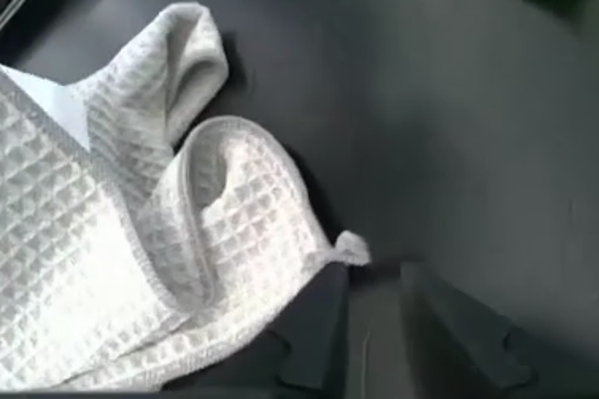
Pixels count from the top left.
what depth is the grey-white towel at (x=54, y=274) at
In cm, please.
17.6
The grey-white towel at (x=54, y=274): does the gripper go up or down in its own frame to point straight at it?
down
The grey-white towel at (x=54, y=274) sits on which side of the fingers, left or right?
left
